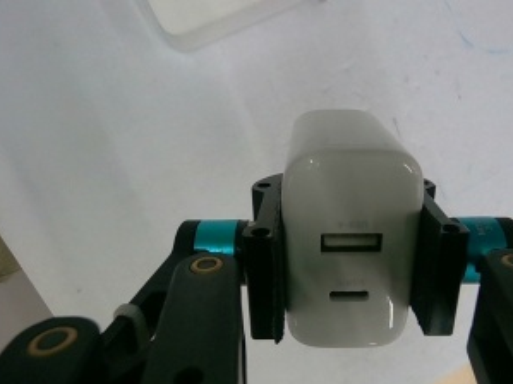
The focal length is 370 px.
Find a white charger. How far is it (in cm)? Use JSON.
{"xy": [352, 192], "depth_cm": 8.6}
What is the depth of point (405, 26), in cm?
23.3
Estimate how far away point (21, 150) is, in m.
0.203
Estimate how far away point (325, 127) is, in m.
0.100
